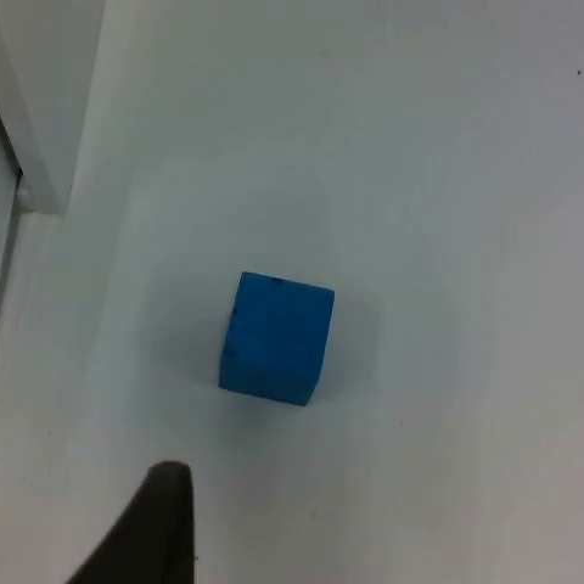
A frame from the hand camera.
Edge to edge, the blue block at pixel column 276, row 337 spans 50 millimetres.
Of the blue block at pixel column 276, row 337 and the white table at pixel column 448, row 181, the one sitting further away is the white table.
